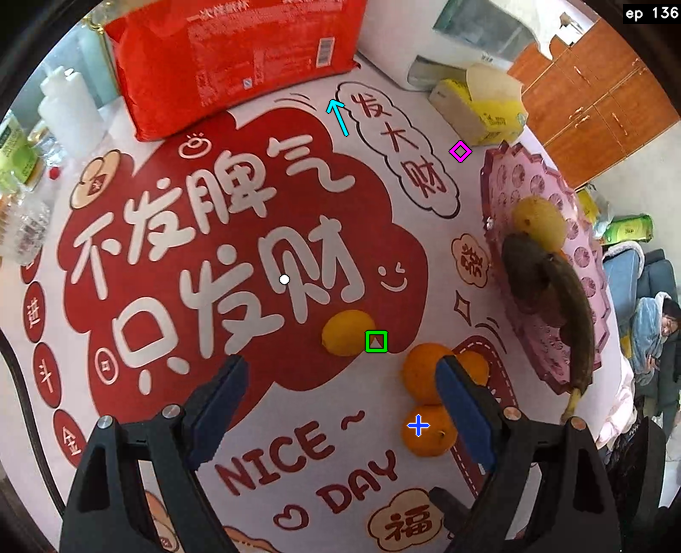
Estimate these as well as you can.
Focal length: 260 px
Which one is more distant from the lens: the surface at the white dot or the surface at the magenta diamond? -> the surface at the magenta diamond
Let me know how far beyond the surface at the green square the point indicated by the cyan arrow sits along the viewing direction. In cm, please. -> around 5.1cm
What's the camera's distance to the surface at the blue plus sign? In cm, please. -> around 16.2cm
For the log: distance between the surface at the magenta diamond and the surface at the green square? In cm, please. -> around 26.6cm
